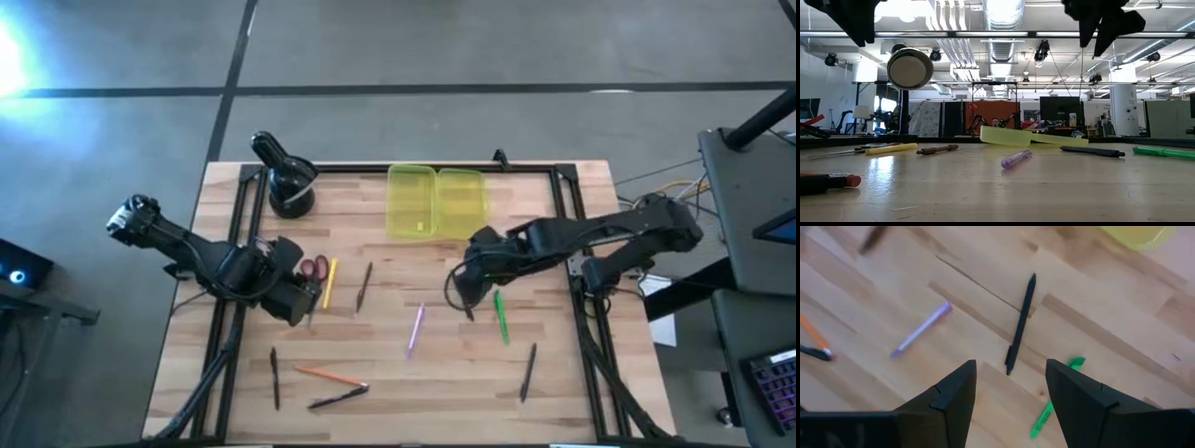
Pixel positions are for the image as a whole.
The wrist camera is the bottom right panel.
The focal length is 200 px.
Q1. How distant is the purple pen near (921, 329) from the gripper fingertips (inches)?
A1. The gap is 9.2 inches.

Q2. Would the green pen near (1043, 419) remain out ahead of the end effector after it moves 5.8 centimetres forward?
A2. yes

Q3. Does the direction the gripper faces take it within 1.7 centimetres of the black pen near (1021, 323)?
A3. no

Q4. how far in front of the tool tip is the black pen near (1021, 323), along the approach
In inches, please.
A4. About 6.8 inches.

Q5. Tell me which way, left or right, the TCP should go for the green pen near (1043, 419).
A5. Right, that's it.

